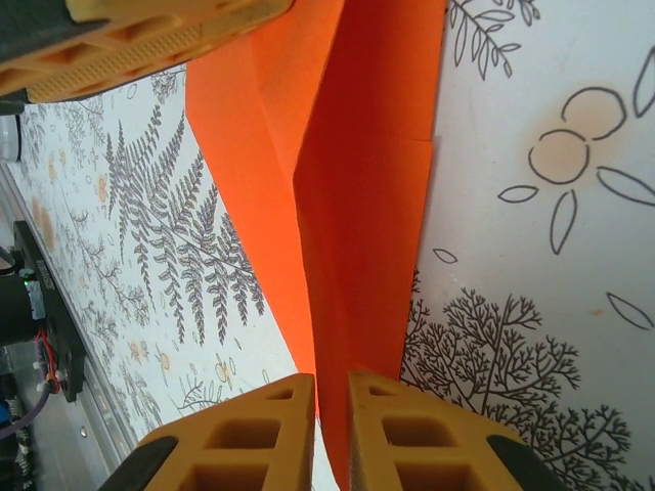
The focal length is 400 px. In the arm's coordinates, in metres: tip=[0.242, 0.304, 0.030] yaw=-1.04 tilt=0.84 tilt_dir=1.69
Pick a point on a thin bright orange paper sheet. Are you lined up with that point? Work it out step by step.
Thin bright orange paper sheet: pixel (358, 91)
Spot straight below the gripper: (333, 390)
Gap right in the image ≈ 0.001 m
Gap up in the image ≈ 0.068 m
Image right, in the arm's axes = (cos(yaw), sin(yaw)) = (cos(-1.04), sin(-1.04)) = (0.506, -0.862)
Image up, in the arm's axes = (-sin(yaw), cos(yaw)) = (0.862, 0.506)
Move = gap right * image right + gap up * image up = 0.001 * (0.506, -0.862) + 0.068 * (0.862, 0.506) = (0.059, 0.034) m
Target = tip + move = (0.242, 0.304) + (0.059, 0.034) = (0.301, 0.338) m
Length of the move = sqrt(0.059^2 + 0.034^2) = 0.068 m
Lined up (within 0.02 m)? 0.068 >= 0.02, so no
